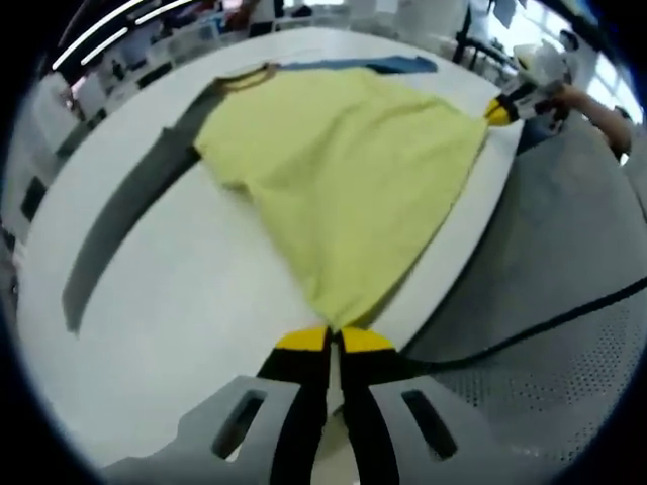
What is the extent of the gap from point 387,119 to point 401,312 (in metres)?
0.23

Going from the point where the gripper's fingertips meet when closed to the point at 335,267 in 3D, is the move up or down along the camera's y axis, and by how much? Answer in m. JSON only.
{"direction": "up", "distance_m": 0.030}

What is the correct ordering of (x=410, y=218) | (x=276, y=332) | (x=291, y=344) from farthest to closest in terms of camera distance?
(x=410, y=218), (x=276, y=332), (x=291, y=344)

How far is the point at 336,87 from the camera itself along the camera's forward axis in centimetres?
28.3

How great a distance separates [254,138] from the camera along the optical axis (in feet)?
0.68

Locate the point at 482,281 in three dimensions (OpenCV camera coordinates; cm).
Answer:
(14.2, 4.1, 16.5)

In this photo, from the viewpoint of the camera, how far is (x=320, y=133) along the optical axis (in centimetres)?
20.7

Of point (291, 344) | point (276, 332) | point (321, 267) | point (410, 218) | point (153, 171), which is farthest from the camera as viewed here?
point (153, 171)

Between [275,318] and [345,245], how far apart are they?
0.238 feet

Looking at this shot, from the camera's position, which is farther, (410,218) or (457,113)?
(457,113)

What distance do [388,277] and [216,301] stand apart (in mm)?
125

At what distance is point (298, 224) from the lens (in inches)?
6.36

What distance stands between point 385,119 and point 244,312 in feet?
0.85

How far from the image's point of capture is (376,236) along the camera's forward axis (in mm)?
163

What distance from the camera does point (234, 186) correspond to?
18.2 cm

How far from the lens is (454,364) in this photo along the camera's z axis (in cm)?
12.1

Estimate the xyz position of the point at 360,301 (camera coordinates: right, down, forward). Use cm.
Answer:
(1.8, 4.2, 13.6)

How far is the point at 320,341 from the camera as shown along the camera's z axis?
3.77 inches

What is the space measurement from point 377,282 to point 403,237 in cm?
4.4

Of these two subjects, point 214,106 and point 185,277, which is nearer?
point 185,277

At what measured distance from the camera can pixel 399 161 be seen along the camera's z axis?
204mm

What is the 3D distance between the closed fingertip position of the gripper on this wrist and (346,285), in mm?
28

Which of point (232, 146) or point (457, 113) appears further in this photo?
point (457, 113)

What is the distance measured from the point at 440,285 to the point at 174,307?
207 millimetres

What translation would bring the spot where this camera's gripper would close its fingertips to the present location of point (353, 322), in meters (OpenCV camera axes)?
(0.016, 0.004, 0.005)

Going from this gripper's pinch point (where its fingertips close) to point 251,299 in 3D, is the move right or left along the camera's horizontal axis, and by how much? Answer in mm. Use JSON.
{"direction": "left", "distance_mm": 54}

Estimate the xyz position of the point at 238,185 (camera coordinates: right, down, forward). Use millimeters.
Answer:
(-87, -48, 181)
